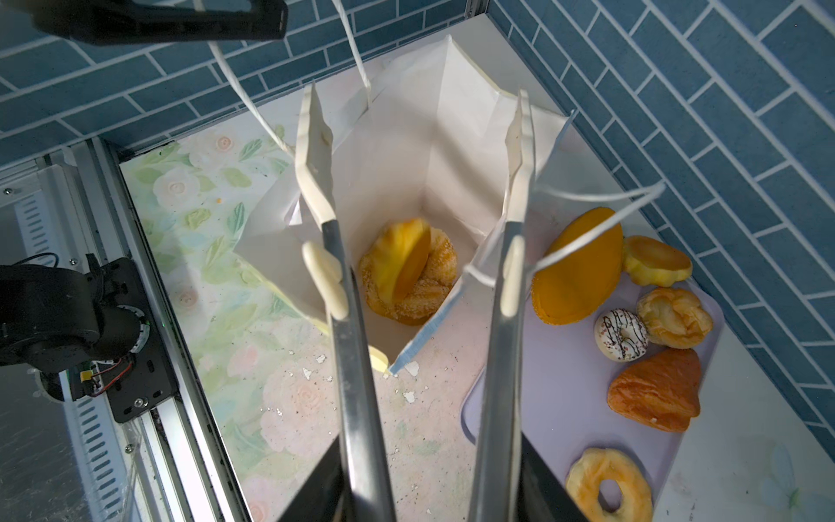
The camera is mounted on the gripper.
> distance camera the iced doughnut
42.0 centimeters
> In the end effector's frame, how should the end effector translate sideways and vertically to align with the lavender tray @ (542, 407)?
Right: 16.6 centimeters; down: 25.2 centimeters
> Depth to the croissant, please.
38.8 centimeters
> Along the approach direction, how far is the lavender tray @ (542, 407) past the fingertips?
22.3 centimeters
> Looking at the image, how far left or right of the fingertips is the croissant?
Right: 30.7 centimeters
